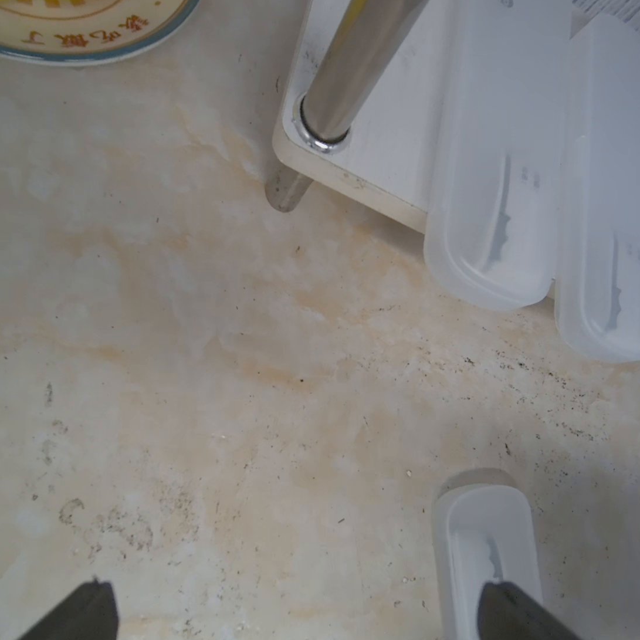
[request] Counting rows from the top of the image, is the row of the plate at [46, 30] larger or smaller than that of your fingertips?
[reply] Smaller
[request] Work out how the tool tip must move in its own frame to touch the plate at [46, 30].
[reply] Left by 125 millimetres, up by 144 millimetres, forward by 197 millimetres
